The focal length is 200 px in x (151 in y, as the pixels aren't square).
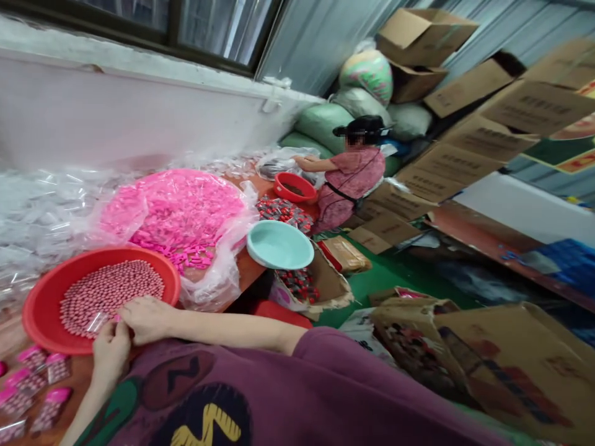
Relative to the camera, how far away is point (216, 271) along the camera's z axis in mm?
628

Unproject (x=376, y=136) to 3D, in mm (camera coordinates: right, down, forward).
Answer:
(410, -638, 1243)

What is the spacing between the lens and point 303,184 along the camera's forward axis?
1.420m

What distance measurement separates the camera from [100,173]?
0.627 metres

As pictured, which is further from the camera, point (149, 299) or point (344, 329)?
point (344, 329)

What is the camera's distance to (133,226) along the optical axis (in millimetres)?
496

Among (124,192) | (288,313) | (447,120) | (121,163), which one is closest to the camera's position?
(124,192)

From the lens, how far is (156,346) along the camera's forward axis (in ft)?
0.960

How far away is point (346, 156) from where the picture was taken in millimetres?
1204

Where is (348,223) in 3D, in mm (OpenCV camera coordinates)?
(594, 8, 2729)

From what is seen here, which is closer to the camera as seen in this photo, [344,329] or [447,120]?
[344,329]

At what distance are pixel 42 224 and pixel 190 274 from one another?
0.512 meters

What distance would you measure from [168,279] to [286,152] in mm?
1409

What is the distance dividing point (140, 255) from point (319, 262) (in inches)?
40.10

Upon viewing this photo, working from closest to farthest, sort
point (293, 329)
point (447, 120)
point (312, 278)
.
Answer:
point (293, 329), point (312, 278), point (447, 120)

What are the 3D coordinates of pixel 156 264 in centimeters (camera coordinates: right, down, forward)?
(-44.2, 17.9, 53.4)

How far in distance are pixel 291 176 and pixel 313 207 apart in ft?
1.038

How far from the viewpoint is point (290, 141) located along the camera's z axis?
1.908 m

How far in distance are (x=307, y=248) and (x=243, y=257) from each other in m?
0.291

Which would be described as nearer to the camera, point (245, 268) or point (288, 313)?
point (245, 268)

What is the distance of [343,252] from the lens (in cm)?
161.1

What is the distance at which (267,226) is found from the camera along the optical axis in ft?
3.139

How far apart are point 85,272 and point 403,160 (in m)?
3.280
